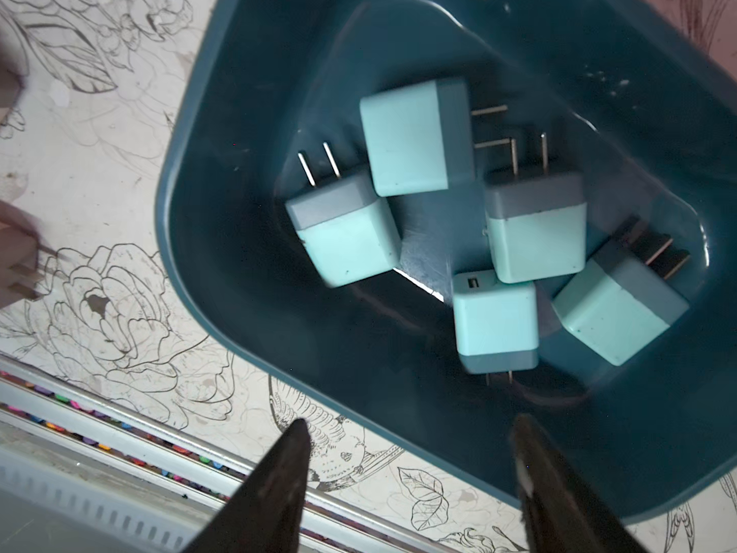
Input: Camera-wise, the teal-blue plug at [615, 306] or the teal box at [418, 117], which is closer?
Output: teal box
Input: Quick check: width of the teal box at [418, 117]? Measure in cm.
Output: 4.4
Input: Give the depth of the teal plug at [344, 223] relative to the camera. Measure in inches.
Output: 6.2
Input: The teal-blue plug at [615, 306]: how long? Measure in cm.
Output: 6.9
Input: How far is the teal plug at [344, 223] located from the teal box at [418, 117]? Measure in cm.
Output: 5.5
